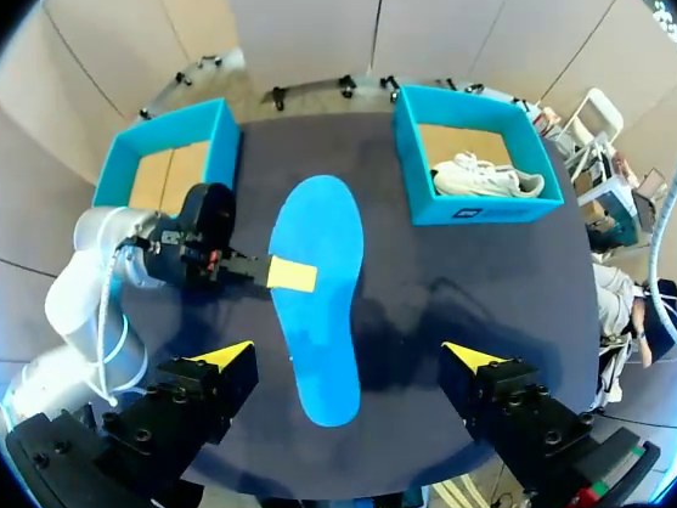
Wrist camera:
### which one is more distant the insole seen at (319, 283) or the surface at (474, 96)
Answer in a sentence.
For the insole seen at (319, 283) versus the surface at (474, 96), the deeper object is the surface at (474, 96).

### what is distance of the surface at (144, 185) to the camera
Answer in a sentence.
The range from the camera to the surface at (144, 185) is 56.3 centimeters.

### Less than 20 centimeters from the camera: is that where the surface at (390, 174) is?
no

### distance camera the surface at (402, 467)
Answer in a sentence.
The estimated depth of the surface at (402, 467) from the camera is 41.6 centimeters.

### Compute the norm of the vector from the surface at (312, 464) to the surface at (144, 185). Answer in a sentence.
The segment joining the surface at (312, 464) and the surface at (144, 185) has a length of 84.0 centimeters.

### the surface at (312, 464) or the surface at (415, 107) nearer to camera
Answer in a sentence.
The nearer to the camera, of the surface at (312, 464) and the surface at (415, 107), is the surface at (312, 464).

